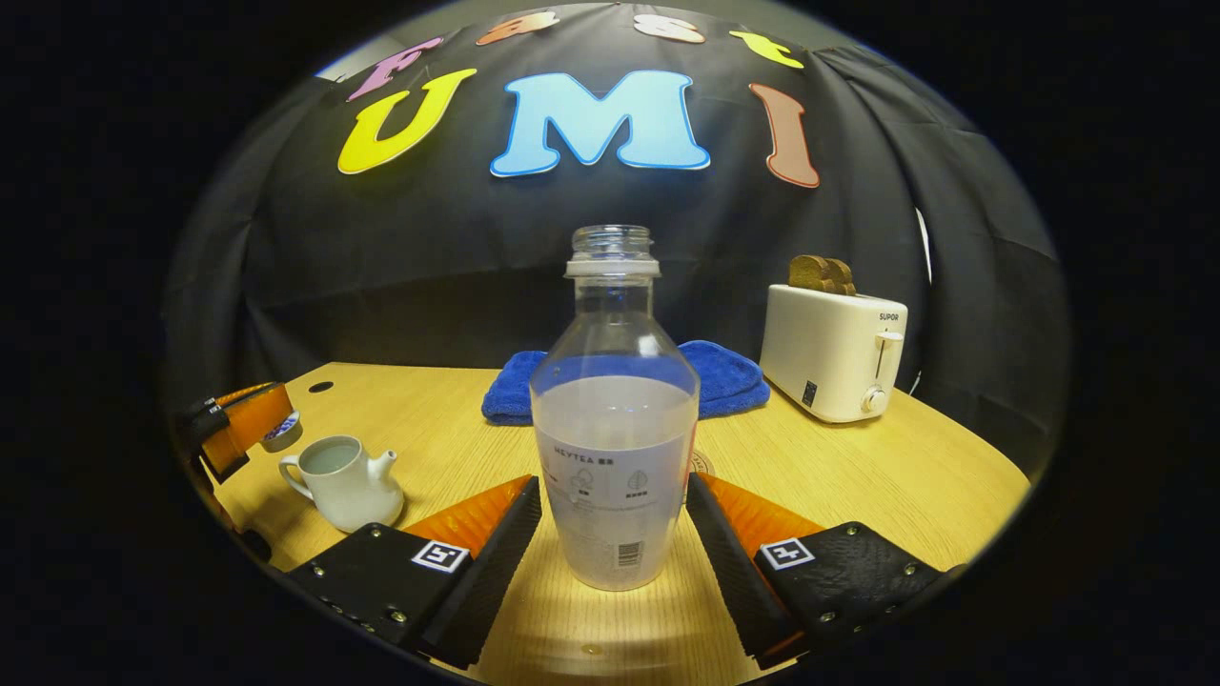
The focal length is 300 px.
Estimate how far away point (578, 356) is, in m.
0.090
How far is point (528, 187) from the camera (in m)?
0.388
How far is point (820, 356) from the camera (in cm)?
29.0
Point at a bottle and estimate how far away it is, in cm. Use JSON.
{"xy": [615, 420], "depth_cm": 8.4}
